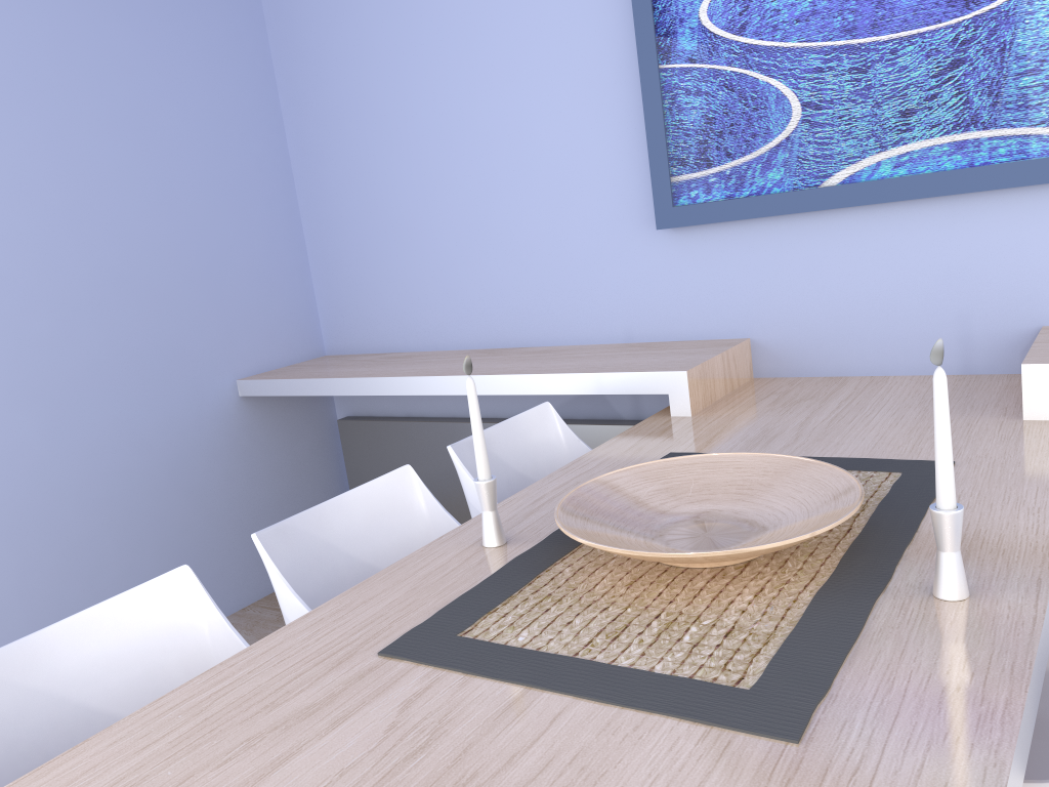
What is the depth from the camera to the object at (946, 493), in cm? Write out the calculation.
Edges: (937, 340), (952, 601)
True size across the view ≈ 34.0 cm
Size in pixels = √((952 − 937)² + (601 − 340)²) = 261 px
Focal length ≈ 910 px
Distance from the camera = focal length × true size ÷ size in pixels = 910 × 34.0 ÷ 261 = 118.5 cm
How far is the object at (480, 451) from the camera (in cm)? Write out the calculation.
Edges: (466, 356), (494, 546)
True size across the view ≈ 34.1 cm
Size in pixels = √((494 − 466)² + (546 − 356)²) = 192 px
Distance from the camera = focal length × true size ÷ size in pixels = 910 × 34.1 ÷ 192 = 161.6 cm
